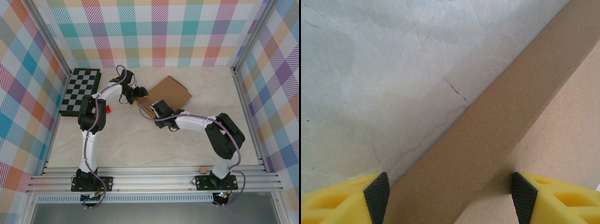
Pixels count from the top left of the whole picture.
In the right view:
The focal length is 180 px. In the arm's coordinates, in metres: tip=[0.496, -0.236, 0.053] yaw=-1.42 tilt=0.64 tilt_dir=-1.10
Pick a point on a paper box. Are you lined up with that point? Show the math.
Paper box: at (497, 121)
Where the gripper would land if lowered straight down: (449, 182)
Offset right in the image ≈ 0.031 m
Offset up in the image ≈ 0.027 m
Image right, in the arm's axes = (cos(yaw), sin(yaw)) = (cos(-1.42), sin(-1.42)) = (0.150, -0.989)
Image up, in the arm's axes = (-sin(yaw), cos(yaw)) = (0.989, 0.150)
Move = offset right × image right + offset up × image up = 0.031 × (0.150, -0.989) + 0.027 × (0.989, 0.150) = (0.031, -0.027) m
Target = tip + move = (0.496, -0.236) + (0.031, -0.027) = (0.527, -0.263) m
Length of the move = √(0.031² + (-0.027)²) = 0.041 m
Lined up (within 0.02 m)? 0.041 ≥ 0.02, so no
